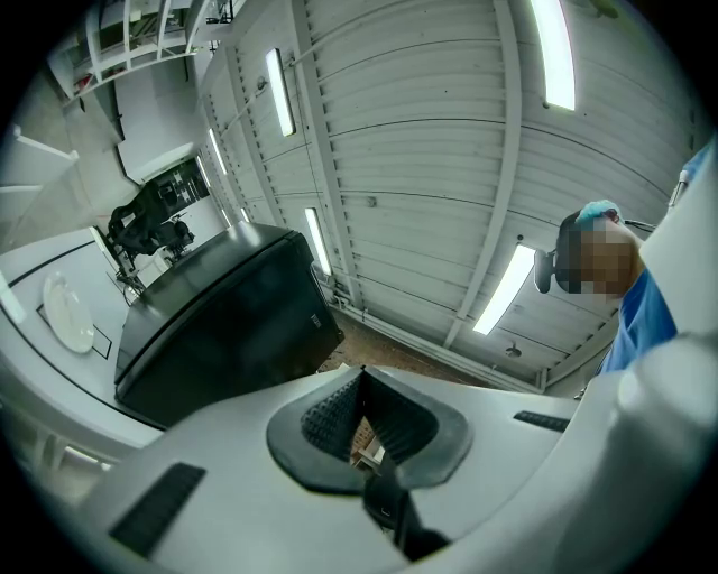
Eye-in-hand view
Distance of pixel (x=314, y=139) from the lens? 1.65 m
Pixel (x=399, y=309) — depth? 3.11 m
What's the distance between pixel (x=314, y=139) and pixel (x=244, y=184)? 3.33 m
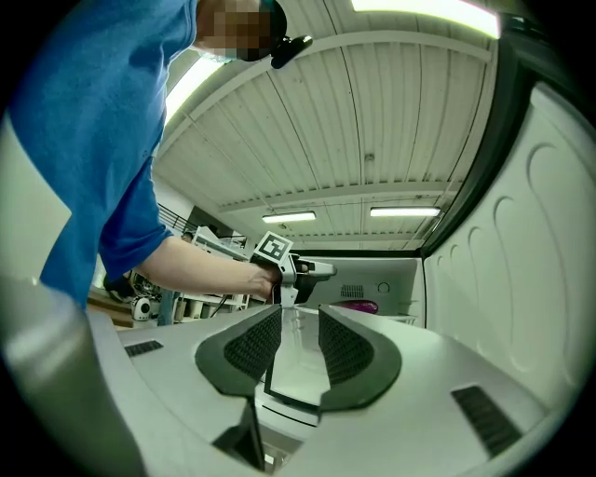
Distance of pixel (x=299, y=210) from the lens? 3.14 m
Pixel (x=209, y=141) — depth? 1.66 m
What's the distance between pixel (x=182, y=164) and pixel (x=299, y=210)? 2.65 m
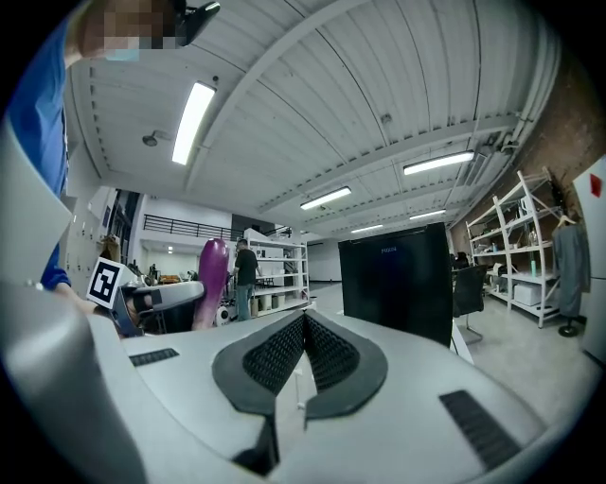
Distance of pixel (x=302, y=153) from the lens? 2.07 m
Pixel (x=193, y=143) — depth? 1.40 m
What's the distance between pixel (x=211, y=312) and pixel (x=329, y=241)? 6.50 m
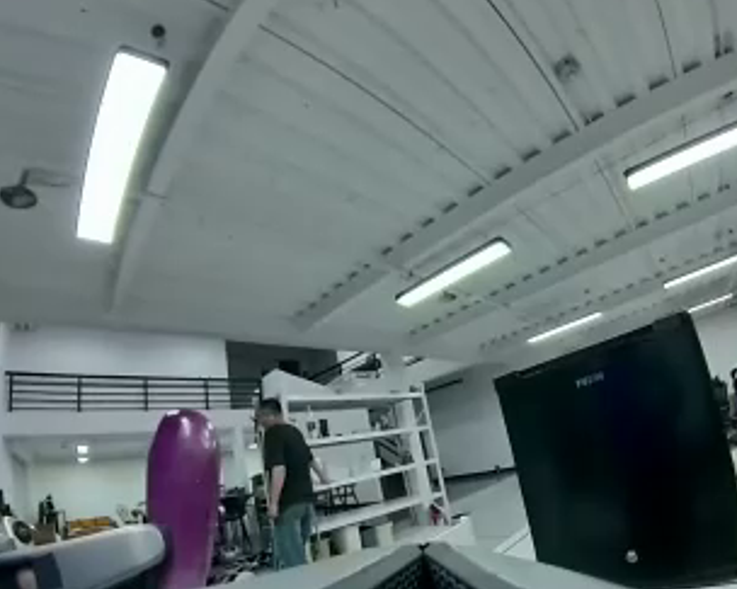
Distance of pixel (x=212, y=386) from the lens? 8.77 m
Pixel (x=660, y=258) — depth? 4.02 m
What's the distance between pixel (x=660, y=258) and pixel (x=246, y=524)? 7.11 m
